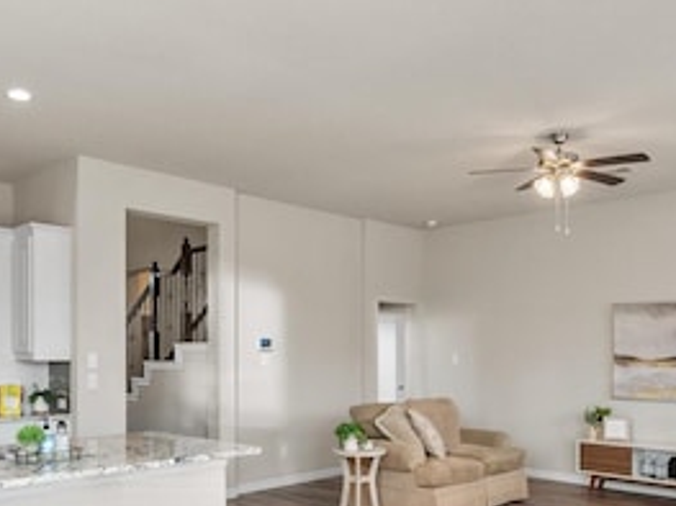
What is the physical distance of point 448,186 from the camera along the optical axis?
6.91 meters

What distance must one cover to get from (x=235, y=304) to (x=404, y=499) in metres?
2.48

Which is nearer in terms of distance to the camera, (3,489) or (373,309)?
(3,489)

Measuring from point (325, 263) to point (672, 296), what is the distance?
3499 mm

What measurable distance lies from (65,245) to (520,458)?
14.7 ft

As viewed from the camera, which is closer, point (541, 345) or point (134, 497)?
point (134, 497)

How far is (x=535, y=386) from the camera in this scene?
7.99 metres

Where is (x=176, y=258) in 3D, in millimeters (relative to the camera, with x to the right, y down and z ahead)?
(-2113, 111, 9406)

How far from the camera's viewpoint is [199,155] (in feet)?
19.1

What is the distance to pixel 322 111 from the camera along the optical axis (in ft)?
15.9

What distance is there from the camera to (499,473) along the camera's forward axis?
6.43 m

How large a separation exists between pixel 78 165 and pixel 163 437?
2.58 metres

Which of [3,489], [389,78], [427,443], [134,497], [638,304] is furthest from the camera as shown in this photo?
[638,304]

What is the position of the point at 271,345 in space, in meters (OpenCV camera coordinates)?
(-0.69, 0.98, 7.34)

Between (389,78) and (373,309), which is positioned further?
(373,309)

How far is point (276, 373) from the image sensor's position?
739cm

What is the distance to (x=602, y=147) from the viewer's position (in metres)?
5.69

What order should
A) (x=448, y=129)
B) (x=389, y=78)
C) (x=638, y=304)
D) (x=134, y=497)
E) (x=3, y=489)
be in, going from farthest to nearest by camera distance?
(x=638, y=304)
(x=448, y=129)
(x=389, y=78)
(x=134, y=497)
(x=3, y=489)

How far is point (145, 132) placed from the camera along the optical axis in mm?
5205

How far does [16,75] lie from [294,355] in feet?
13.9

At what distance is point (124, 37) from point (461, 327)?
5986 mm

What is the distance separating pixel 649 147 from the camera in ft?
18.8

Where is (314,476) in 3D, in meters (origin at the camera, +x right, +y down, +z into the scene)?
(-0.26, 2.45, 7.60)
